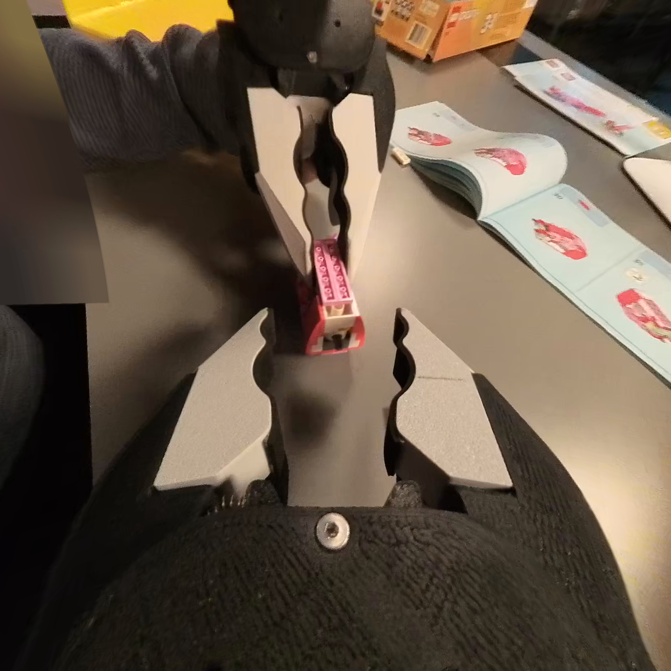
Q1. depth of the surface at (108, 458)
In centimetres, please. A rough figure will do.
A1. 15 cm

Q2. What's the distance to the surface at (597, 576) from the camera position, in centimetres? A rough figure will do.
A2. 5 cm

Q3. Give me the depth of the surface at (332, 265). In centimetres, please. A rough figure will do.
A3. 16 cm

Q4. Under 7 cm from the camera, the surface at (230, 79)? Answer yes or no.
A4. No

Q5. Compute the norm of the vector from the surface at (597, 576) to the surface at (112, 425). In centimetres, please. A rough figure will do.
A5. 20 cm

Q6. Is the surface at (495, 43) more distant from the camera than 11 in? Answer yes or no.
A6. Yes

